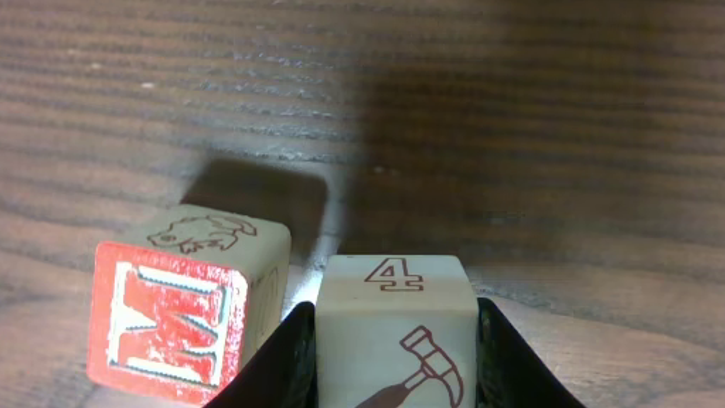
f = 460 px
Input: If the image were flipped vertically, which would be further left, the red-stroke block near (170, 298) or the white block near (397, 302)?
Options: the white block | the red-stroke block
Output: the red-stroke block
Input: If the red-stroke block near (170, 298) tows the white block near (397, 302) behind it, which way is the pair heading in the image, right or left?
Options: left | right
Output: left
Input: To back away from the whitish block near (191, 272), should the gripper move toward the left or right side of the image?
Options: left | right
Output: right
